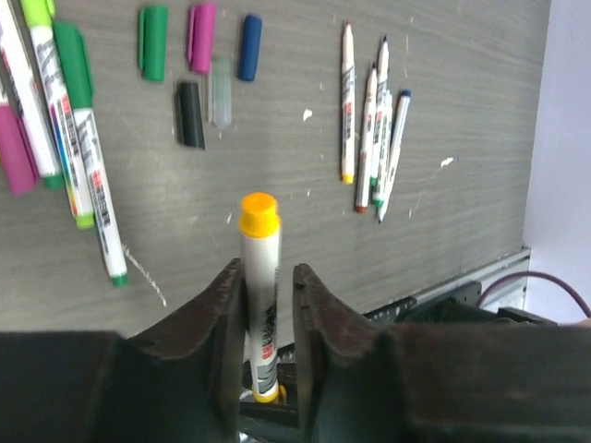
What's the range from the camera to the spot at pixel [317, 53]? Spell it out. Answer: Thirty-two centimetres
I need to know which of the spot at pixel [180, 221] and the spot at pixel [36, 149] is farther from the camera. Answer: The spot at pixel [180, 221]
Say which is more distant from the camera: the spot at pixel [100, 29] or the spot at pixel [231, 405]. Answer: The spot at pixel [100, 29]
